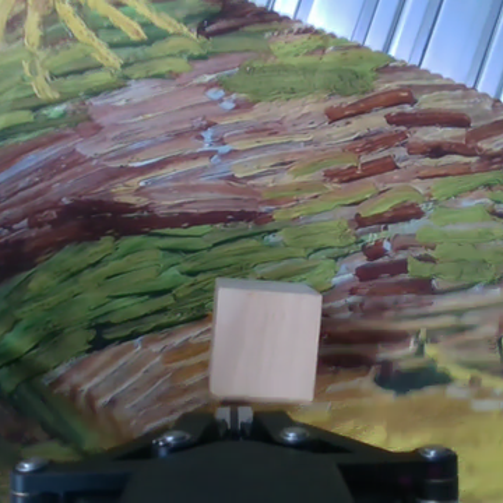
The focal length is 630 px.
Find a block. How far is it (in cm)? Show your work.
Pixel: (267, 312)
Edges: (213, 338), (318, 345)
Size in the image = sqrt((318 - 213)^2 + (345 - 338)^2) = 105 px
Real size: about 6.0 cm
Depth = focal length * real size / size in the image = 630 * 6.0 / 105 = 36.0 cm
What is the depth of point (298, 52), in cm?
40.7
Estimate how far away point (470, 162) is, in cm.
41.8
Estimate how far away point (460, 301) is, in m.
0.420
